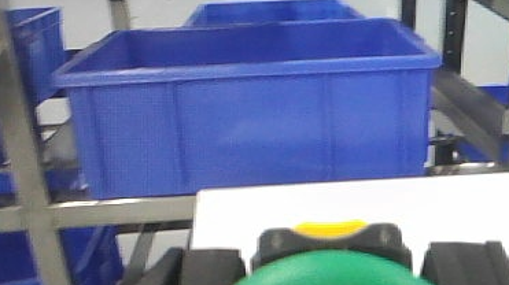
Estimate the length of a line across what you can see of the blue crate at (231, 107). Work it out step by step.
Physical size ≈ 43.9 cm
Endpoints: (73, 116), (428, 98)
Size in the image = √((428 - 73)² + (116 - 98)²) = 355 px
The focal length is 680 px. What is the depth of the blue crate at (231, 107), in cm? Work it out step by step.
Depth = focal length · physical size / size in the image = 680 · 43.9 / 355 = 84.1 cm
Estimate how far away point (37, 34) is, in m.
1.340
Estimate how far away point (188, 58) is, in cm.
114.0
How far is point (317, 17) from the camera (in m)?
1.574
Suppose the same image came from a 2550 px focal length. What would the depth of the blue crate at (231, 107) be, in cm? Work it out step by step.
Depth = focal length · physical size / size in the image = 2550 · 43.9 / 355 = 315.3 cm
